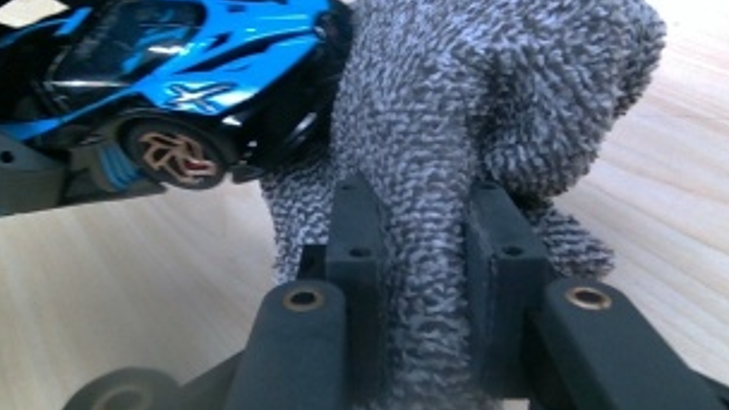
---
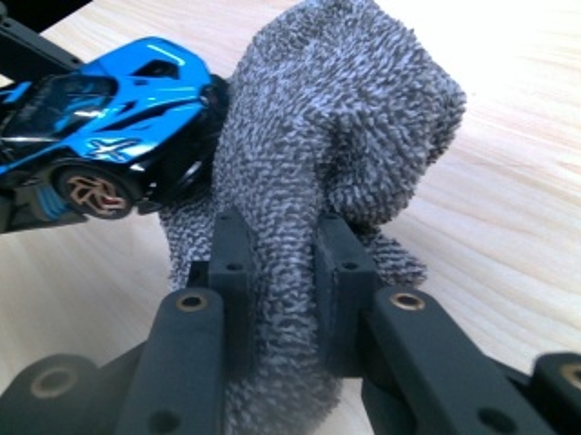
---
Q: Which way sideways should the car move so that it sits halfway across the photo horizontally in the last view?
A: Right.
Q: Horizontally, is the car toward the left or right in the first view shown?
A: Left.
